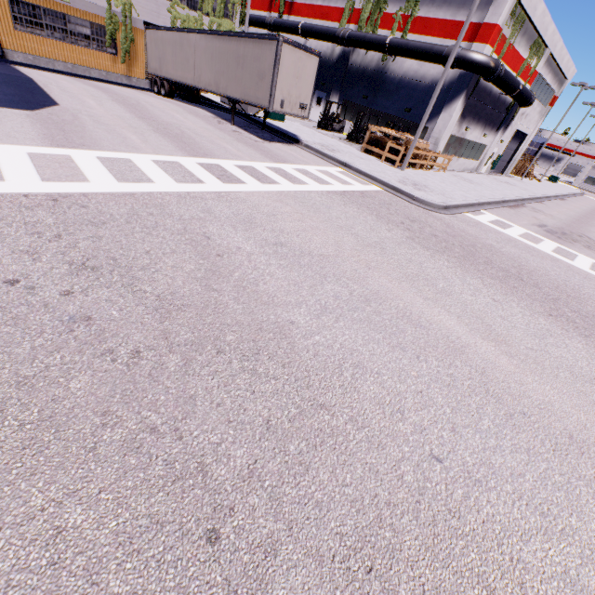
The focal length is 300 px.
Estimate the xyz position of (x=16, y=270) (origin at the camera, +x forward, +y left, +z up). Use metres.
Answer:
(3.99, 3.78, 0.37)

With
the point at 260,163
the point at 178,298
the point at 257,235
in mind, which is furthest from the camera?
the point at 260,163

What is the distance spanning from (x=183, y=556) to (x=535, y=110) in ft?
145

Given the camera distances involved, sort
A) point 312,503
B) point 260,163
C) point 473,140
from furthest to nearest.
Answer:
point 473,140, point 260,163, point 312,503

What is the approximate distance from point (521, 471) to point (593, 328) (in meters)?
6.14

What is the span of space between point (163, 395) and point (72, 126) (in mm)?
10664

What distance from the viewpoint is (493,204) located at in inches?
696

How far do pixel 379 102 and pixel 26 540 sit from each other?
30.2 meters

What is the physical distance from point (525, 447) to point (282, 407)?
319cm

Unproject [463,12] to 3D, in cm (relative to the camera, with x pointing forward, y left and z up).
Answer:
(1944, -1084, 1862)

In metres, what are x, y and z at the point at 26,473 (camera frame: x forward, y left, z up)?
(2.33, 2.12, -1.38)

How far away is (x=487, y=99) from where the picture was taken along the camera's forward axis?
23328mm

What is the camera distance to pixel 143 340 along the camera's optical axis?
3.61 m

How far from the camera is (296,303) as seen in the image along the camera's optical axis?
16.4ft

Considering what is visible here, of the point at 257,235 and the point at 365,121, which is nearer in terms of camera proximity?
the point at 257,235

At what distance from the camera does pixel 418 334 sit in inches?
205

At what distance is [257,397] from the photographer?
3.39 m

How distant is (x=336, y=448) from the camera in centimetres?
314

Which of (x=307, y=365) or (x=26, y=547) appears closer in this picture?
(x=26, y=547)

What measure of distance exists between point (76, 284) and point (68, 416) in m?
2.04

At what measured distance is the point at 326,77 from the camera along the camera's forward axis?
27844 mm

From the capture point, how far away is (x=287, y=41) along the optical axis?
13.1 metres

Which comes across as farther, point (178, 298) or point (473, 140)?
point (473, 140)
